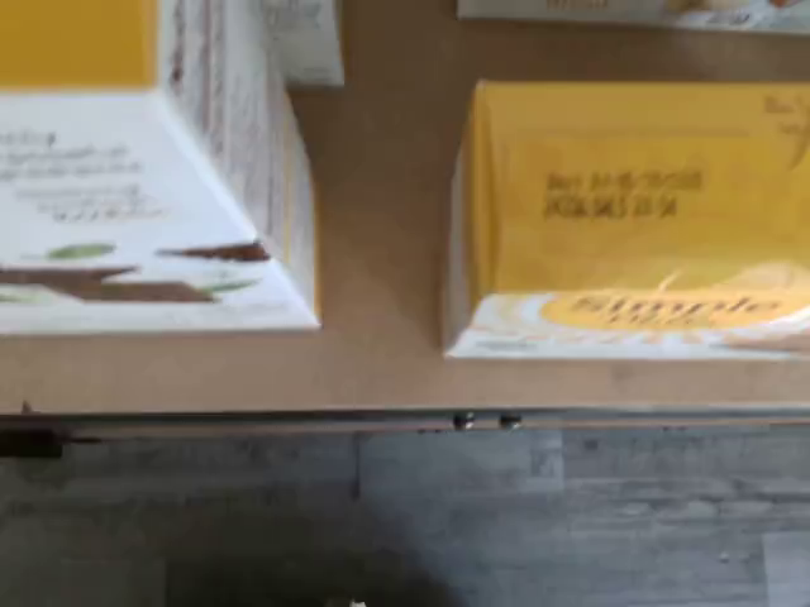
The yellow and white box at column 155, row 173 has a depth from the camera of 11.6 cm.
